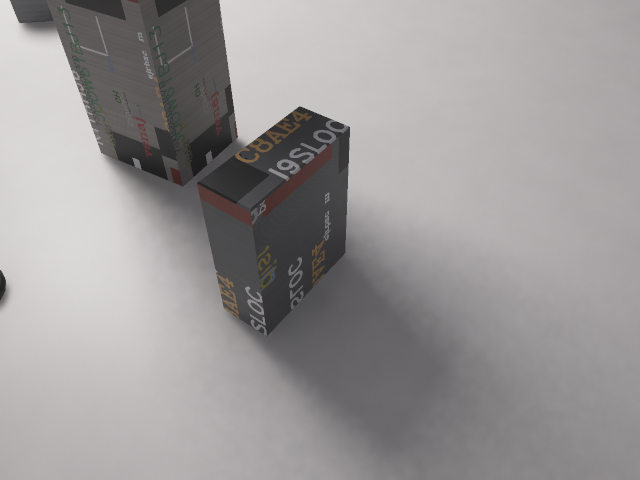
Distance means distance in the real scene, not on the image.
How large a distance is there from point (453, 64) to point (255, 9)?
20.4cm

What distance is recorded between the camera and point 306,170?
9.72 inches

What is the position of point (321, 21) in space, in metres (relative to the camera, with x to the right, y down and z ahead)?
(0.001, -0.204, 0.529)

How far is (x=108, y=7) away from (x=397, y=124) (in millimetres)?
209

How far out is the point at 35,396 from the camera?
0.267 metres

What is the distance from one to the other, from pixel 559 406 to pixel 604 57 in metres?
0.344

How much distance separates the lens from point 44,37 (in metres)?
0.511

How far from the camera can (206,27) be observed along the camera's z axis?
0.331m

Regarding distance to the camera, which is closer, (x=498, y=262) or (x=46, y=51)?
(x=498, y=262)

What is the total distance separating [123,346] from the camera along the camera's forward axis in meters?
0.285

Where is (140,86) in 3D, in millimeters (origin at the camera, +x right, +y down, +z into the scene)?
(-102, -88, 322)

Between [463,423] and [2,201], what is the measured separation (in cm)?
30.6

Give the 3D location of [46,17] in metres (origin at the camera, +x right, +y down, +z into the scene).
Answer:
(-0.256, -0.208, 0.529)

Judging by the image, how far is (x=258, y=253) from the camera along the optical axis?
0.800 ft

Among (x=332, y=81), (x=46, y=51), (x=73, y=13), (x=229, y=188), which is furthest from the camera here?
(x=46, y=51)

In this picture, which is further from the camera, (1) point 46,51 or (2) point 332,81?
(1) point 46,51

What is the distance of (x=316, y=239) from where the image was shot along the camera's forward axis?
0.286 meters

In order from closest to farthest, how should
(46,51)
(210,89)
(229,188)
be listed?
(229,188)
(210,89)
(46,51)

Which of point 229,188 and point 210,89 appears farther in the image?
point 210,89

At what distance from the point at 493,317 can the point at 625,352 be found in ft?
0.212

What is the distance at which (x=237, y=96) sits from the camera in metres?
0.442

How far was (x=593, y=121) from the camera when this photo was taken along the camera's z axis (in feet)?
1.365

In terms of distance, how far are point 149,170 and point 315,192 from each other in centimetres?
16.0
